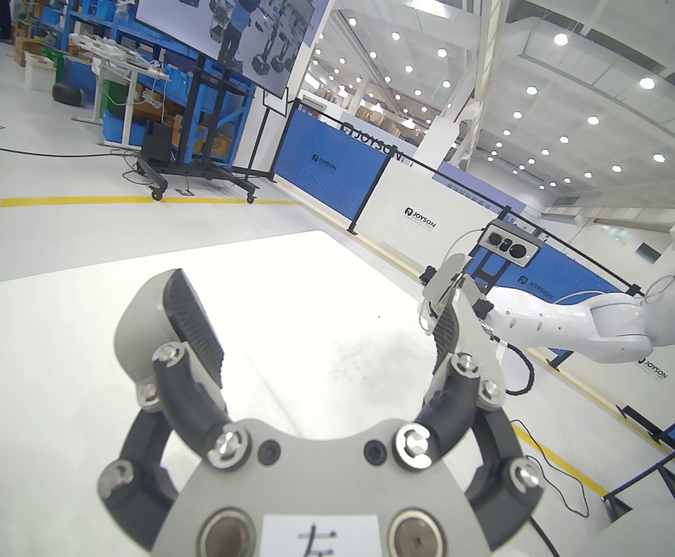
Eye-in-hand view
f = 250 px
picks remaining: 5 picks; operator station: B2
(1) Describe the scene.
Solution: A gripper is held over a bare white surface in a bright industrial hall. A white robot arm reaches in from the right, with blue and white partition panels behind it. Blue shelving and a large screen on a wheeled stand are at the upper left.
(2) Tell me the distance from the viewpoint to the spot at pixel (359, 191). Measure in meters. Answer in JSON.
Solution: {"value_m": 3.22}
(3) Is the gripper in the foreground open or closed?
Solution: The gripper is open, with its two fingers spread apart.
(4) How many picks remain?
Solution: 5 picks
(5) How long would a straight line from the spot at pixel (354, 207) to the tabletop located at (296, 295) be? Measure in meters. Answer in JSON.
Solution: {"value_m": 3.02}
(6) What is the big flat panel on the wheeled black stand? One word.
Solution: Screen
